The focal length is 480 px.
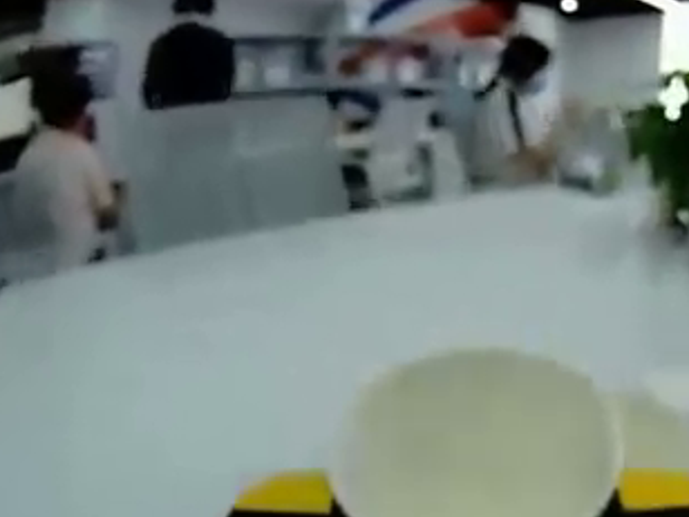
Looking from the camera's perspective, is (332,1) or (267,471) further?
(332,1)

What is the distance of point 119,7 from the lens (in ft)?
13.003

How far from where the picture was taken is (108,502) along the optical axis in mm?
267

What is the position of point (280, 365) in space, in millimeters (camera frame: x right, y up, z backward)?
(-61, -97, -432)

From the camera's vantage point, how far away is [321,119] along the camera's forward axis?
3.276ft

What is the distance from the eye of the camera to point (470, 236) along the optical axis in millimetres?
784

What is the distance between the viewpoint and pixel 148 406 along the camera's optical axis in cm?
37.9

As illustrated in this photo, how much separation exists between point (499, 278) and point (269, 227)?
1.716 ft

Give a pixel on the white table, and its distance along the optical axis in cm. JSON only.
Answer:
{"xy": [146, 388], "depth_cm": 40.6}

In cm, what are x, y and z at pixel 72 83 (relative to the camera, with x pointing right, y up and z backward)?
(-157.4, 93.4, -221.8)

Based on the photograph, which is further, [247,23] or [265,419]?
[247,23]

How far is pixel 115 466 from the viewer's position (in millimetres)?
303

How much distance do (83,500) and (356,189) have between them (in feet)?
8.113

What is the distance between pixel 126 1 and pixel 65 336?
477.3cm

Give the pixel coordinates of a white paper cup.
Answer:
(477, 466)

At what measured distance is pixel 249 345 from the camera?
474 mm

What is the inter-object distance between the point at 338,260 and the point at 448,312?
0.787 feet

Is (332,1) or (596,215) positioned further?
(332,1)

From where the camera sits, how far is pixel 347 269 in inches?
26.48
